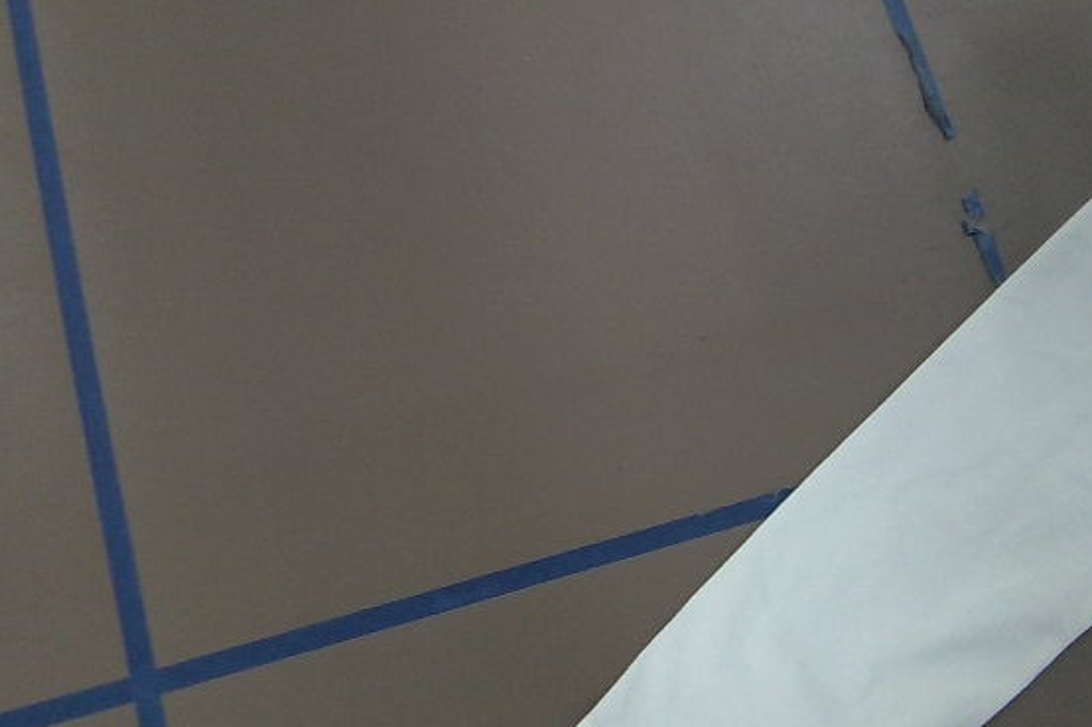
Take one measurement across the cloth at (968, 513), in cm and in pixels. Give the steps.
Actual size ≈ 12.9 cm
Opposite edges: (871, 414), (1083, 629)
Size in pixels = √((1083 − 871)² + (629 − 414)²) = 302 px
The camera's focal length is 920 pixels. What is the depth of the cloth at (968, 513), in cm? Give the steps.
Depth = focal length × actual size / size in pixels = 920 × 12.9 / 302 = 39.3 cm
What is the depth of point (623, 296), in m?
0.409
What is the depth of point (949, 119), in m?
0.441
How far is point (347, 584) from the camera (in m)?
0.376
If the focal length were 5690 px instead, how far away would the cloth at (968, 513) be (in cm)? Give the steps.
Depth = focal length × actual size / size in pixels = 5690 × 12.9 / 302 = 243.0 cm
